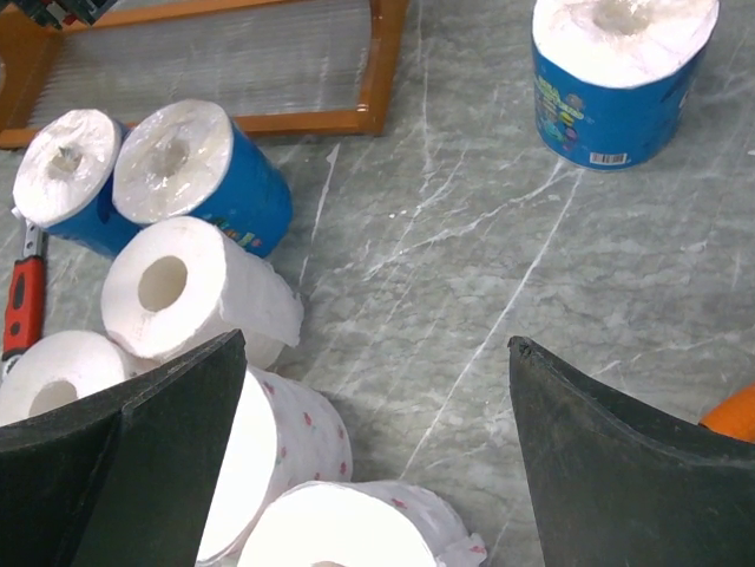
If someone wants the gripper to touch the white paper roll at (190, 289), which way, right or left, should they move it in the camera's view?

left

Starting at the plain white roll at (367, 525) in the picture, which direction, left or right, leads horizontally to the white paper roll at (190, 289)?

left

